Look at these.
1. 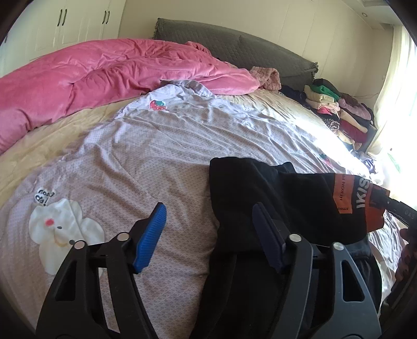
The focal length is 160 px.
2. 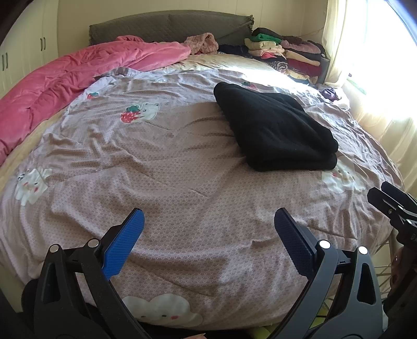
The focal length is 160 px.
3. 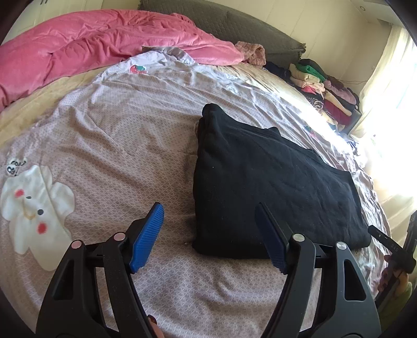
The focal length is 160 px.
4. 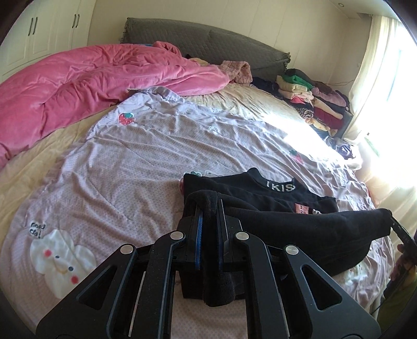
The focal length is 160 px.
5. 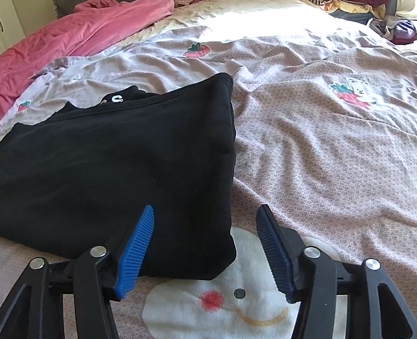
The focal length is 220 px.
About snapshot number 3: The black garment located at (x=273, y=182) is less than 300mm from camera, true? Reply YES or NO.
YES
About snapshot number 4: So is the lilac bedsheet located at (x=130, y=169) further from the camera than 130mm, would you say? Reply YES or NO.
YES
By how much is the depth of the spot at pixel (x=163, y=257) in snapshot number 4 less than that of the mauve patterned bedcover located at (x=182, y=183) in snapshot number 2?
138mm
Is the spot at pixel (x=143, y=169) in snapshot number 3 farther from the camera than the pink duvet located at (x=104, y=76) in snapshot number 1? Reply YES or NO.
NO
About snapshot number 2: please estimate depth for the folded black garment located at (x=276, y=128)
about 225mm
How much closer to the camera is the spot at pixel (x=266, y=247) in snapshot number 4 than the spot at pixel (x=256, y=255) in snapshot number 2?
79mm
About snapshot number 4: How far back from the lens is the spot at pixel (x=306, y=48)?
about 1610mm
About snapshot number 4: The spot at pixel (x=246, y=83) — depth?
about 1505mm
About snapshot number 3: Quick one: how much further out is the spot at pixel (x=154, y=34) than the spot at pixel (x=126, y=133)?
about 274mm
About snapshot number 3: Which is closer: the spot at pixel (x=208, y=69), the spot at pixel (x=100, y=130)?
the spot at pixel (x=100, y=130)
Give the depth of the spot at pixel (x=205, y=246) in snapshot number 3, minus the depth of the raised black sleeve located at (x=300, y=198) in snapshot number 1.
-93mm
